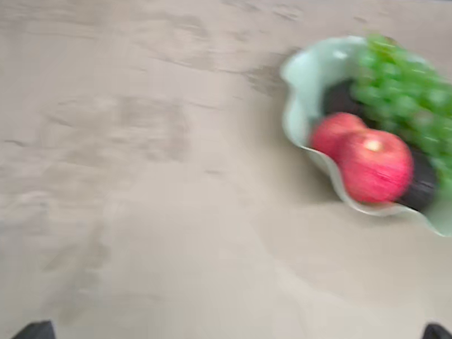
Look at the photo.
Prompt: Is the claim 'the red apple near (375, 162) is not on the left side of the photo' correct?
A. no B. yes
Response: B. yes

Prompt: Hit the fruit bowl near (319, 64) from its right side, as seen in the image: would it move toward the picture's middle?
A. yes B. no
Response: A. yes

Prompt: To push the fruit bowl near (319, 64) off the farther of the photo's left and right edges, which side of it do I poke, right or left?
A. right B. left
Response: A. right

